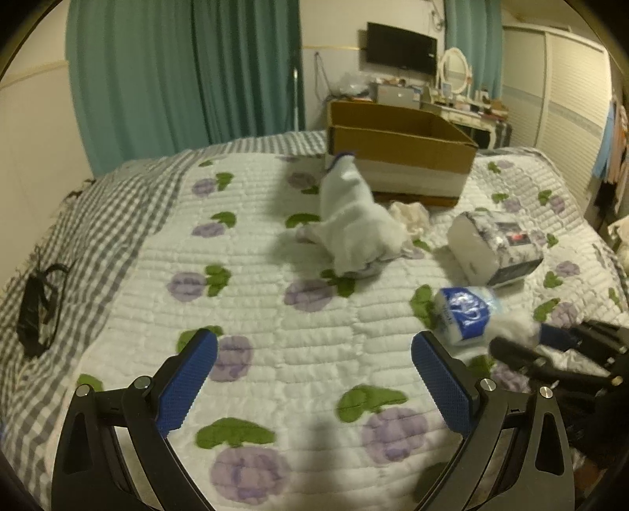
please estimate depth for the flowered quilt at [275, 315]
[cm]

About 21.1 centimeters from the camera.

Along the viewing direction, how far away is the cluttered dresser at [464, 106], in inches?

63.0 inches, roughly.

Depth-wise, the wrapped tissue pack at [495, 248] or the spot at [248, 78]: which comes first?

The wrapped tissue pack at [495, 248] is closer to the camera.

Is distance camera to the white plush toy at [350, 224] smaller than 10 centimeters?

Nope.

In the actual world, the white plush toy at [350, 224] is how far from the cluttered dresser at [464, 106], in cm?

The distance is about 246.7 centimeters.

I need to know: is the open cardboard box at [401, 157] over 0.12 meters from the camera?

Yep.

